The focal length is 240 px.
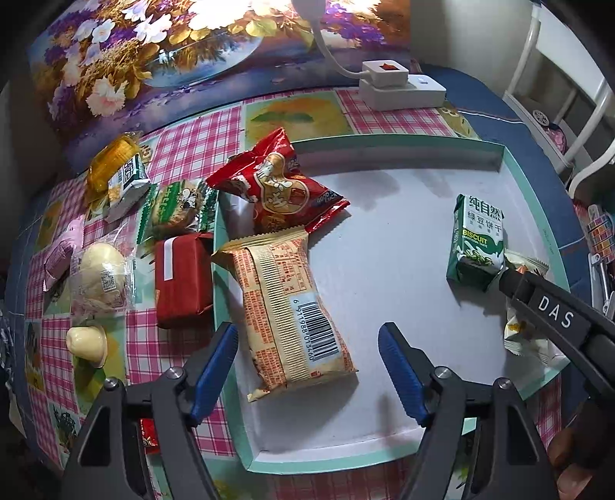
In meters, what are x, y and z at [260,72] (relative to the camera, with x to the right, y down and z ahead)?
(-0.060, -0.245, 0.226)

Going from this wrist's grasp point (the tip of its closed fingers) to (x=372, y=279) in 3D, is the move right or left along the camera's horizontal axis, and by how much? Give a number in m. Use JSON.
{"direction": "right", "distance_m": 0.046}

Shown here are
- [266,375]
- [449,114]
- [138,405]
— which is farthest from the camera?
[449,114]

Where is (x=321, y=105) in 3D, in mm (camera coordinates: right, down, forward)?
(18, -190, 237)

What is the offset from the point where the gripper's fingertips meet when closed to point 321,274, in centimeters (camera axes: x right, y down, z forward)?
(1.1, -2.7, 3.4)

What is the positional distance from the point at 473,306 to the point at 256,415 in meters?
0.177

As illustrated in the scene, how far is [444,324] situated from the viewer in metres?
0.145

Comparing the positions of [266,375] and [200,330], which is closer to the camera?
[266,375]

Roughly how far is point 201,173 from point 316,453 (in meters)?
0.263

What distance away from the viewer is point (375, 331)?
0.488 feet

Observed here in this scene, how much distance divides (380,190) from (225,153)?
161 millimetres

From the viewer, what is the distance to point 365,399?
5.29 inches

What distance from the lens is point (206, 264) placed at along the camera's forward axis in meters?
0.160

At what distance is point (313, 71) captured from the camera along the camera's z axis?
0.232 meters

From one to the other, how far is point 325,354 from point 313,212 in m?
0.098

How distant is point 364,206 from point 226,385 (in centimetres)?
16.2

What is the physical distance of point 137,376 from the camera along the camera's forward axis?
14.9cm

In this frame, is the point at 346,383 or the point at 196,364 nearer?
the point at 196,364

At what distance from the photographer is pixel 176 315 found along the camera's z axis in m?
0.141

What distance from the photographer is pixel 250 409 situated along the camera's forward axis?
13.6cm

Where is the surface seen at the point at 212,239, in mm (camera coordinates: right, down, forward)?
(-73, -19, 172)

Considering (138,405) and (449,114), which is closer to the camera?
(138,405)

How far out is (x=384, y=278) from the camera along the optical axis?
0.160 m

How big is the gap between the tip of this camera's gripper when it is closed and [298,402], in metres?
0.057

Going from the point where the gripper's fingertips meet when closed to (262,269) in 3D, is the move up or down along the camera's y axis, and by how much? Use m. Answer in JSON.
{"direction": "up", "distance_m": 0.032}

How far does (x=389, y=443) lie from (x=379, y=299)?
0.102 m

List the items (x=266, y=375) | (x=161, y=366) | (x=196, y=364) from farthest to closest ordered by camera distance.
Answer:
1. (x=161, y=366)
2. (x=266, y=375)
3. (x=196, y=364)
